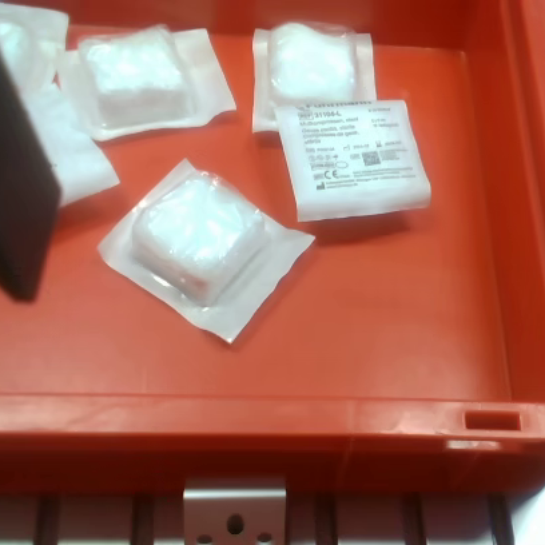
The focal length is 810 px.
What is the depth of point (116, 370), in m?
0.381
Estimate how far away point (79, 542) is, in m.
0.346
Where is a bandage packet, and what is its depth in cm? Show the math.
Pixel: (193, 243)
Edge pixels: (164, 302), (240, 194)
Size in the image = √((240 - 164)² + (302 - 194)²) = 132 px
Actual size ≈ 6.5 cm
Depth = focal length × actual size / size in the image = 810 × 6.5 / 132 = 39.9 cm
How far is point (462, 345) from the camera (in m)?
0.411
